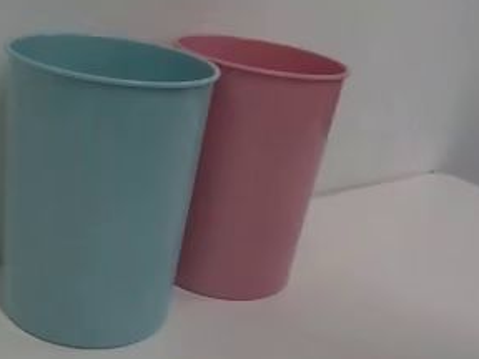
> Roughly how far is the light blue bin at <100, 162> from the pink bin at <266, 132> in the actual scene?
(A) 9 cm
(B) 5 cm
(C) 17 cm
(D) 3 cm
(C) 17 cm
> Before I do anything, I need to know how wide the light blue bin at <100, 162> is.
(A) 14 cm
(B) 9 cm
(A) 14 cm
> Give an estimate of the overall length of the light blue bin at <100, 162>.
(A) 55 cm
(B) 114 cm
(C) 27 cm
(C) 27 cm
> In this picture, how far from the camera is the pink bin at <266, 132>?
(A) 56 cm
(B) 267 cm
(C) 26 cm
(D) 122 cm
(A) 56 cm
